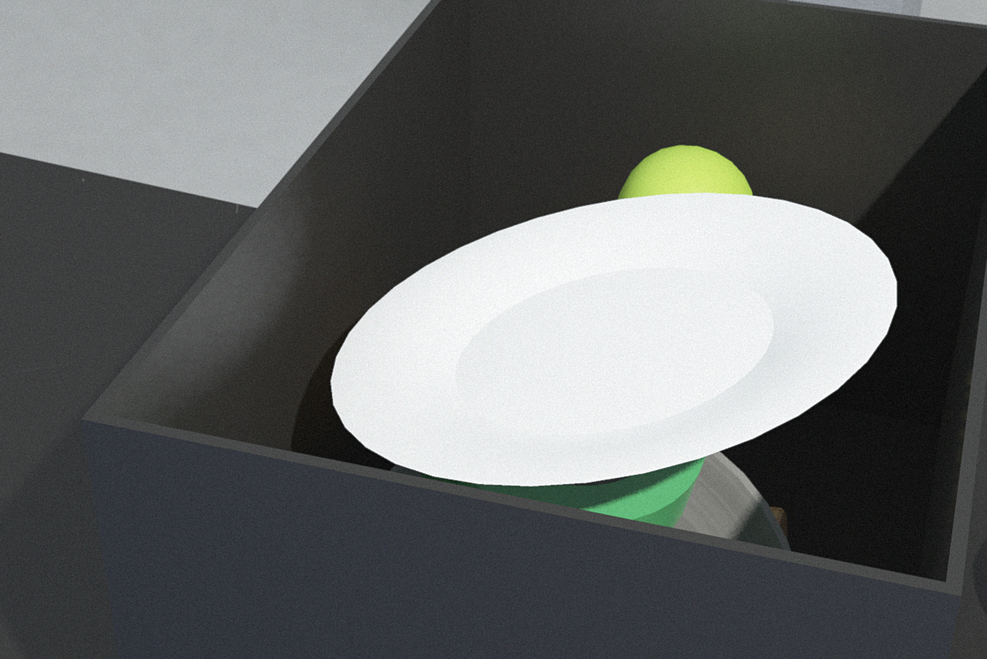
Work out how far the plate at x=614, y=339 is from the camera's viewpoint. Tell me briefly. Roughly 2.1 feet from the viewpoint.
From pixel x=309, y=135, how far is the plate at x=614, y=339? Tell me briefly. Approximately 7.7 feet.
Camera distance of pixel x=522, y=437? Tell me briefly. Roughly 1.9 feet.
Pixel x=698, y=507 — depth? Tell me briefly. Roughly 2.3 feet from the viewpoint.
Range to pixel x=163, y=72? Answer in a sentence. It's about 10.3 feet away.
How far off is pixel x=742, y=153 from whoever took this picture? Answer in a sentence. It's 2.7 feet away.
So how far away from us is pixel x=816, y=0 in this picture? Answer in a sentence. Pixel x=816, y=0 sits about 9.2 feet away.
